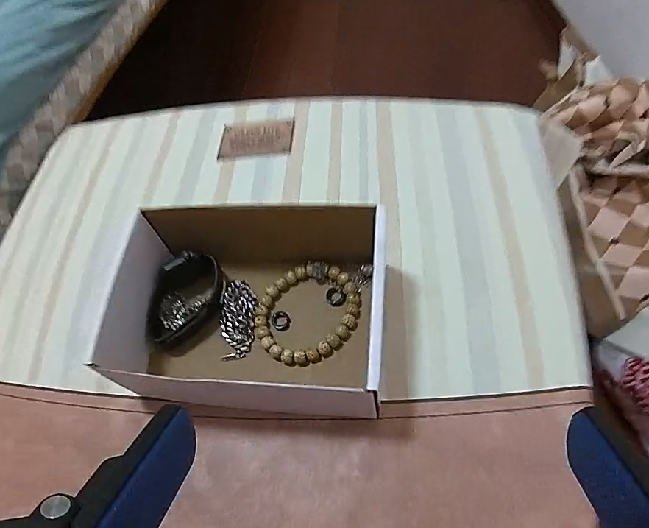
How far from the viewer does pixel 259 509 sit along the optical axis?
0.859ft

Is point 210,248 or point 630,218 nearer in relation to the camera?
point 210,248

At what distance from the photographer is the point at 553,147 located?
1.485 ft

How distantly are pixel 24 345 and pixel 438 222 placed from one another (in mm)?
387

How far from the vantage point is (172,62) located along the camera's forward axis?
135.7cm

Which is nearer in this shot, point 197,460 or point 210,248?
point 197,460

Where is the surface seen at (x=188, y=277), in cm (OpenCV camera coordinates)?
(-10.6, 1.0, 34.3)

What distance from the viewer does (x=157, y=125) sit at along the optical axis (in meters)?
0.47

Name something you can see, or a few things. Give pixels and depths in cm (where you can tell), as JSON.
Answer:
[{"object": "wooden bead bracelet", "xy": [313, 314]}, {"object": "silver chain", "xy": [238, 318]}, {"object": "black bracelet", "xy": [184, 295]}, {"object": "white cardboard box", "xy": [252, 395], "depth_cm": 25.7}]

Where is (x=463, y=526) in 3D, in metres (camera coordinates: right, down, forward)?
(0.082, 0.163, 0.238)

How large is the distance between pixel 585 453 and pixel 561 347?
0.742ft

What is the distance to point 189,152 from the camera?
44.0cm

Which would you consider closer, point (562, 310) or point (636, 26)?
point (562, 310)

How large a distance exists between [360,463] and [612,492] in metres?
0.21

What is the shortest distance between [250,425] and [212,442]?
0.100ft

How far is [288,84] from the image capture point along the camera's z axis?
1.20m

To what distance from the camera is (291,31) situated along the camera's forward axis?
1.36 metres

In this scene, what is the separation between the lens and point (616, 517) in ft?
0.23
